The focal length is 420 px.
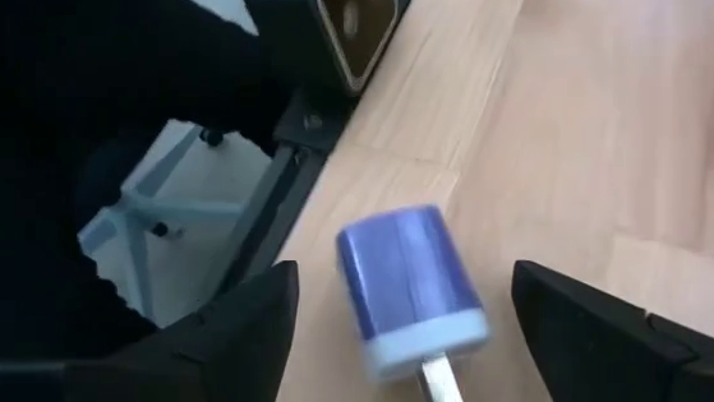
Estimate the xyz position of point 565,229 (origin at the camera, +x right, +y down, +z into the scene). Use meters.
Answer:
(0.061, 0.008, 0.120)

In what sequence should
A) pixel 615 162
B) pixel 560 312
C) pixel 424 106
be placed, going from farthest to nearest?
pixel 424 106 > pixel 615 162 > pixel 560 312

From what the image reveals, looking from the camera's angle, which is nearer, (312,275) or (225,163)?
(312,275)

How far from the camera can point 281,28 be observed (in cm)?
13.1

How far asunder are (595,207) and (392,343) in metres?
0.078

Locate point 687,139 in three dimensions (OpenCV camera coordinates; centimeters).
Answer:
(10.2, -1.9, 12.4)

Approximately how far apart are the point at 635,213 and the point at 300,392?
0.356ft

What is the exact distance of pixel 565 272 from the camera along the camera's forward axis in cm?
11.4

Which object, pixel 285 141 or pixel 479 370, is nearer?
pixel 479 370

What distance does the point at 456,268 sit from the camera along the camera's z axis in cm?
9.3

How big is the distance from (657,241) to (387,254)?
0.079 m

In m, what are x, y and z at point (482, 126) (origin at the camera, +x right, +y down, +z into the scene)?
(0.043, -0.025, 0.140)

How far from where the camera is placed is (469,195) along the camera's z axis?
130 millimetres

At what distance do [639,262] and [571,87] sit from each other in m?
0.063

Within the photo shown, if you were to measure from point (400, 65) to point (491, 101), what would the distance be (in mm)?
38

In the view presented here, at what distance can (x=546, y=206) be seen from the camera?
124mm

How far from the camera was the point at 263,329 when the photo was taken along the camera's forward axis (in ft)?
0.265

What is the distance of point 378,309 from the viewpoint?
0.291 ft

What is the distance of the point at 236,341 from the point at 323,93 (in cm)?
10.3

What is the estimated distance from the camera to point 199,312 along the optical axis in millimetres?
75

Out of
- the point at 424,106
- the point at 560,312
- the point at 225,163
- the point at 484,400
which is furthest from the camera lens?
the point at 225,163

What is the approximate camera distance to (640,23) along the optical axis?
0.482 feet

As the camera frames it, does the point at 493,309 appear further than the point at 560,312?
Yes
